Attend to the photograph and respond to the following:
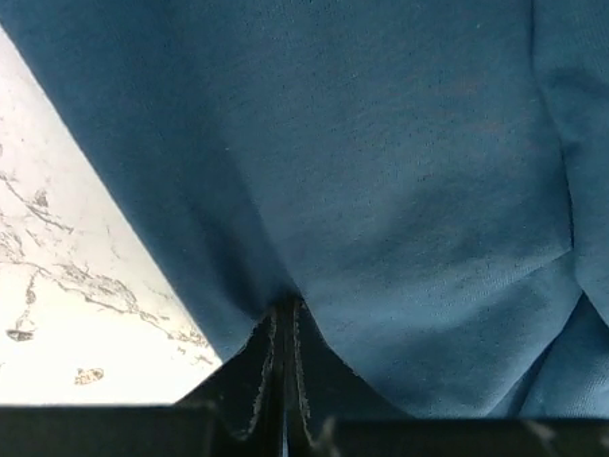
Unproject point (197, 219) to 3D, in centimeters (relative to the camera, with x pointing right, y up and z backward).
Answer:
(-2.5, 0.2, -12.5)

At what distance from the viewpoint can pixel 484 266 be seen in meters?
0.139

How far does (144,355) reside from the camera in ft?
0.508

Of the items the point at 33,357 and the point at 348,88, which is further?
the point at 33,357

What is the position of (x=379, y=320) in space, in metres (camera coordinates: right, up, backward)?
(0.021, -0.026, -0.149)

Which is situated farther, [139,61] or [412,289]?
[412,289]

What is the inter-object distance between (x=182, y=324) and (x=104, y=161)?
0.185 feet

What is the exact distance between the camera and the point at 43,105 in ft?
0.340

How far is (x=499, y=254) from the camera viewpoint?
0.138m

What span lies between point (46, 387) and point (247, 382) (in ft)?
0.334

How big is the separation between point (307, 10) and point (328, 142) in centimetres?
2.9

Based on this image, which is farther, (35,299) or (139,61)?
(35,299)

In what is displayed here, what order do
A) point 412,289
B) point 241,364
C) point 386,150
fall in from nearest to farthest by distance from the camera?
point 241,364 < point 386,150 < point 412,289

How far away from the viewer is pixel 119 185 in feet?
0.378

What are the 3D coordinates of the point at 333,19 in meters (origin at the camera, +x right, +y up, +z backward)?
(0.005, 0.040, -0.102)

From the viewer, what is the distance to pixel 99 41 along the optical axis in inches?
3.80

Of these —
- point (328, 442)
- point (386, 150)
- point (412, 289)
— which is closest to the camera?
point (328, 442)

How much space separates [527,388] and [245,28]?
5.97 inches

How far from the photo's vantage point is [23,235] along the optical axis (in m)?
0.122

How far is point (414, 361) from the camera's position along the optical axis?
162 mm

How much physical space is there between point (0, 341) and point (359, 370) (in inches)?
4.10

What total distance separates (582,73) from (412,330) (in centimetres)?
8.0

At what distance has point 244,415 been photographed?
72mm
